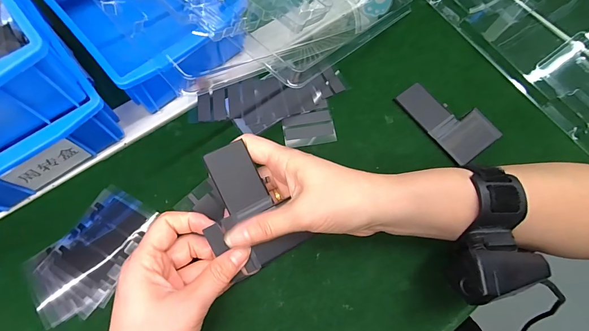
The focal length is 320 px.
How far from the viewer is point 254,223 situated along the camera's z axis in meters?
0.23

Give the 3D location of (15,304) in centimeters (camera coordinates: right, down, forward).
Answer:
(-22.5, 11.2, 26.1)

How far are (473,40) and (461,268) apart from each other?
270 mm

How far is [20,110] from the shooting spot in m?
0.22

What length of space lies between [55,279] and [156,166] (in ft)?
0.40

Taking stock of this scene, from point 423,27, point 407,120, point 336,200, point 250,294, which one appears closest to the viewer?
point 336,200

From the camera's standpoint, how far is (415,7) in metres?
0.38

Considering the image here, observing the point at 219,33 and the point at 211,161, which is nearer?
the point at 211,161

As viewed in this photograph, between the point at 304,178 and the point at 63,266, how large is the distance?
0.22 metres

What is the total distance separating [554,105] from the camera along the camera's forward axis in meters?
0.34

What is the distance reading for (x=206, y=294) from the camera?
0.697ft

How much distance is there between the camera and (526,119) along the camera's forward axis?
0.34 metres

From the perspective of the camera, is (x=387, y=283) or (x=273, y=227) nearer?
(x=273, y=227)

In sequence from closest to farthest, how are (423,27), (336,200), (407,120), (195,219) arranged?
(336,200)
(195,219)
(407,120)
(423,27)

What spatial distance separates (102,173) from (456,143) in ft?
1.11

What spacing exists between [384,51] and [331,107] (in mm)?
94

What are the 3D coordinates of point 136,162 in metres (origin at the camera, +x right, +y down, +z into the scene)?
(-0.149, -0.002, 0.306)

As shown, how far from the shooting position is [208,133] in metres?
0.32

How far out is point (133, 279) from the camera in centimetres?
20.7

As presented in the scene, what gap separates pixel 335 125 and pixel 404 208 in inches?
5.05

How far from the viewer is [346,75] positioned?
0.34m

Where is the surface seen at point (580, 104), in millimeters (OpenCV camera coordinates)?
(302, -65, 343)
